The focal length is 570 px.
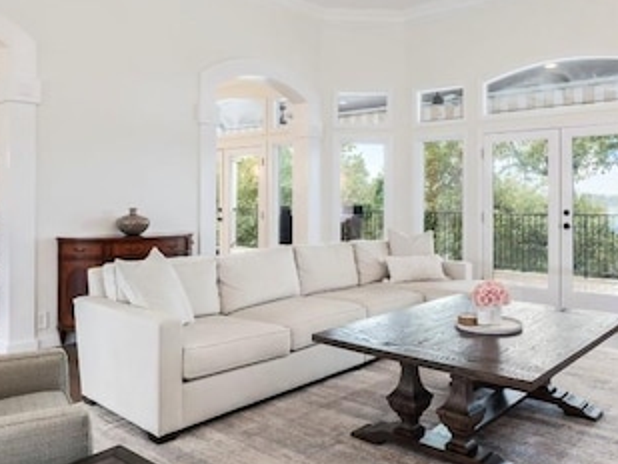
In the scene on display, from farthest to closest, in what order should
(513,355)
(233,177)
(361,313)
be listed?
(233,177), (361,313), (513,355)

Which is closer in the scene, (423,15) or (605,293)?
(605,293)

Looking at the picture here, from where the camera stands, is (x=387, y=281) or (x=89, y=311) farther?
(x=387, y=281)

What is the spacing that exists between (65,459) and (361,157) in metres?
5.88

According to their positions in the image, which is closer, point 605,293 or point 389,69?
point 605,293

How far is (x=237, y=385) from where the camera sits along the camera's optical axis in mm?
3347

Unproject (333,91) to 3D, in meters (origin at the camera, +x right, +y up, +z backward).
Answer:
(0.31, 1.77, -7.01)

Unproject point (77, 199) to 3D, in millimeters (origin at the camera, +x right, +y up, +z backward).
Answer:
(-1942, 296, -4942)

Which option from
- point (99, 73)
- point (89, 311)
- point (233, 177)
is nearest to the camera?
point (89, 311)

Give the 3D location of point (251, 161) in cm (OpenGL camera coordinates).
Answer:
(-82, 105, -829)

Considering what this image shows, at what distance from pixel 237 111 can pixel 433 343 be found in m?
6.25

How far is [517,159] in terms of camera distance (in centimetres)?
622

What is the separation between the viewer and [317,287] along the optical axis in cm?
469

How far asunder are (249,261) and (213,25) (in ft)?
9.38

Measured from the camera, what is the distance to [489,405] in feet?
10.0

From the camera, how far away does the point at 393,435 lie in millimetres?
2978

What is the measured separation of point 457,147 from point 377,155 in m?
1.03

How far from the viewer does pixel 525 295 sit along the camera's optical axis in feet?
20.4

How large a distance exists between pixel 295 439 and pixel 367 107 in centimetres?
502

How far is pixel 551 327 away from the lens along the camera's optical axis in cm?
325

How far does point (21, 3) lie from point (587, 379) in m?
4.99

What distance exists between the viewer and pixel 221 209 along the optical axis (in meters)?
8.98

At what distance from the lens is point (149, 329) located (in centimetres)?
305
